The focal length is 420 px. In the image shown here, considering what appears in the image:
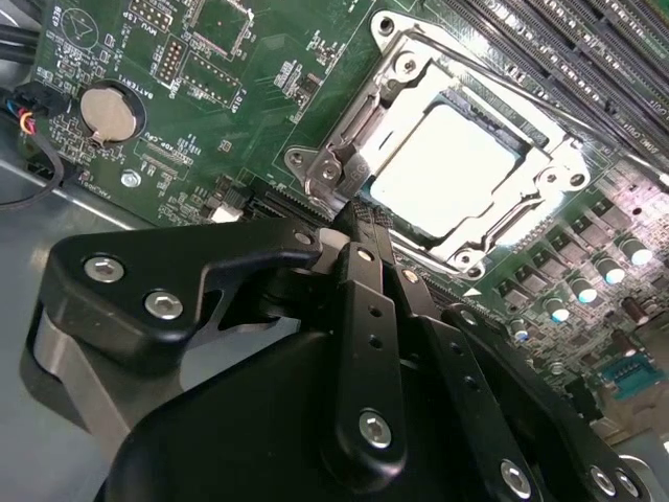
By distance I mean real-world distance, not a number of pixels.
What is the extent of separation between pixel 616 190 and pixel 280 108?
0.440 feet

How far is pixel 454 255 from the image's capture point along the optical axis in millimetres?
177

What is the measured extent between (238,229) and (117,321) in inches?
1.62

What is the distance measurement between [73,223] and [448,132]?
0.147 m

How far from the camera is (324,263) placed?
116 mm

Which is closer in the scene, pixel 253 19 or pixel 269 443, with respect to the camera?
pixel 269 443

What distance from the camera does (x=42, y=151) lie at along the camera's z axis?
0.162 metres

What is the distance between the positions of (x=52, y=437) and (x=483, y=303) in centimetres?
27.2

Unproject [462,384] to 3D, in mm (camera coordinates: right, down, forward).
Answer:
(26, 27, 82)

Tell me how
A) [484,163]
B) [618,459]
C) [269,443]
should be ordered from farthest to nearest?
1. [484,163]
2. [618,459]
3. [269,443]

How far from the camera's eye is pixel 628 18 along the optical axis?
12.7 cm

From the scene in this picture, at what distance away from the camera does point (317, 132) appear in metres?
0.155

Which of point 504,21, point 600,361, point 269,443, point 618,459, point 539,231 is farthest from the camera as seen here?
point 600,361

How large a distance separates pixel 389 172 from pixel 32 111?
125 millimetres

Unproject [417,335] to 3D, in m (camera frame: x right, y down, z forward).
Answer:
(0.020, 0.021, 0.099)

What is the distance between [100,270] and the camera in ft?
0.228

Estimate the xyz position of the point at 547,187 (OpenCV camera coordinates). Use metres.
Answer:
(0.082, -0.023, 0.157)

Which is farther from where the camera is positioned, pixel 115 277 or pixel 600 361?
pixel 600 361

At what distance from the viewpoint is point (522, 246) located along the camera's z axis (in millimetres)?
178

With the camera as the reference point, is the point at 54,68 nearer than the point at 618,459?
No

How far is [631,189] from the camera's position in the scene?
0.161 metres

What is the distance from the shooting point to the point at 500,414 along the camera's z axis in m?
0.079
